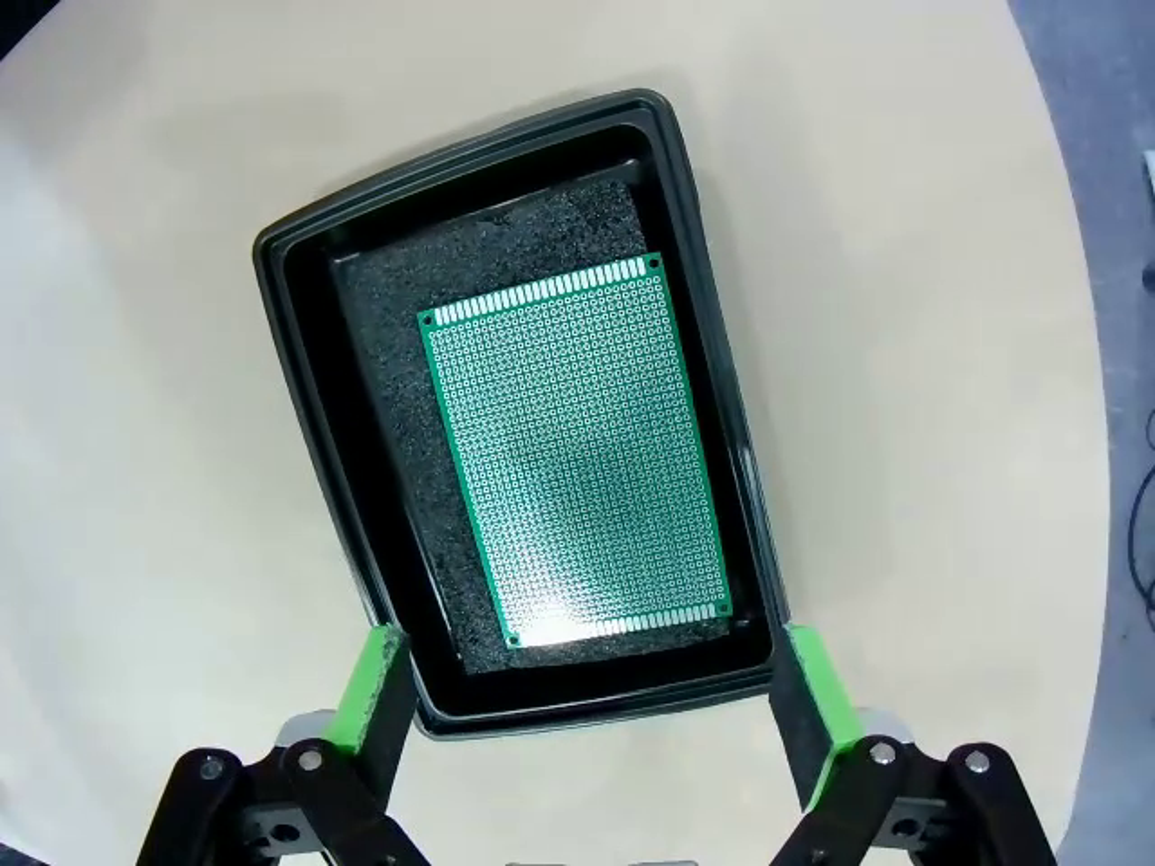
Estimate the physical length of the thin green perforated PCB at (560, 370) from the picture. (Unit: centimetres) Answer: about 12.0 centimeters
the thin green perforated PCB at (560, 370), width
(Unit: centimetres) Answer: about 7.9 centimeters
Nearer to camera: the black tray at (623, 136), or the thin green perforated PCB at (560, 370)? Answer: the black tray
